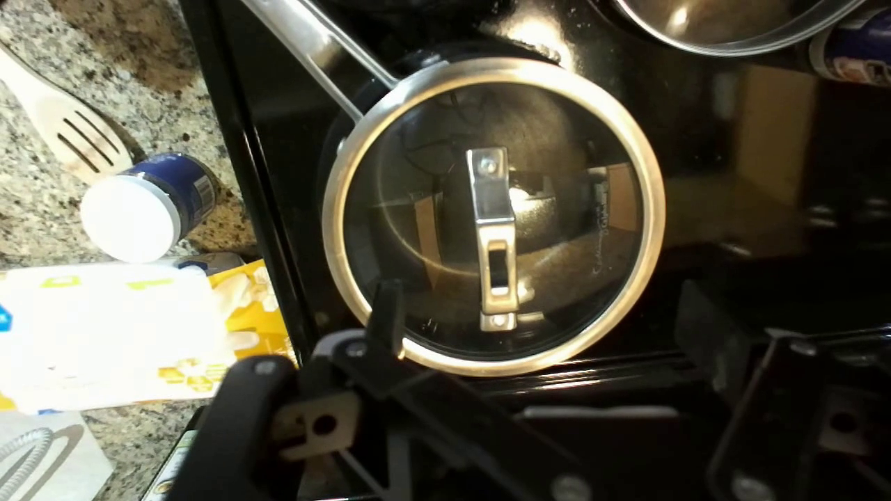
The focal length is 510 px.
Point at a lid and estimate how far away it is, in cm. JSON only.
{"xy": [128, 211], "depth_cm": 36.6}
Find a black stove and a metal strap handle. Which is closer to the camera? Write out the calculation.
Black stove: pixel (768, 134), depth ≈ 38.7 cm
Metal strap handle: pixel (304, 44), depth ≈ 24.5 cm
Depths: 24.5 < 38.7
Closer to the camera: metal strap handle
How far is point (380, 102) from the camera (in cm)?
24.3
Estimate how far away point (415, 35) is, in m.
0.349
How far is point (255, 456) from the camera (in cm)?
8.1
